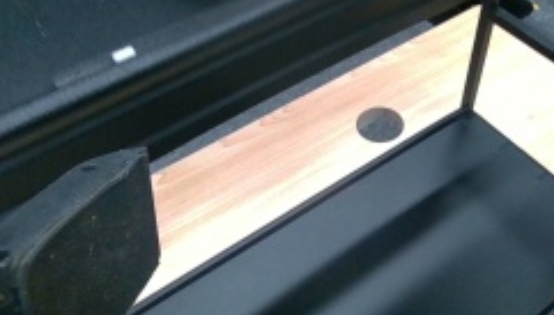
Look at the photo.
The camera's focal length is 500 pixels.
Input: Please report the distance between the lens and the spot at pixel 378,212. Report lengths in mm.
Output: Approximately 418 millimetres.
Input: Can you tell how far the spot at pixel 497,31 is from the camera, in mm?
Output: The spot at pixel 497,31 sits about 553 millimetres away.
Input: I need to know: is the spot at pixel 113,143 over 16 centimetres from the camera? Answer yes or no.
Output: Yes
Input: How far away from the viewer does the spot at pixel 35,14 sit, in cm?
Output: That's 14.0 centimetres.
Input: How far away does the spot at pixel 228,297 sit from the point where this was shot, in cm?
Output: 38.9 centimetres, roughly.
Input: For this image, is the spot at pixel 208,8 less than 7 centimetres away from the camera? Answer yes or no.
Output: No
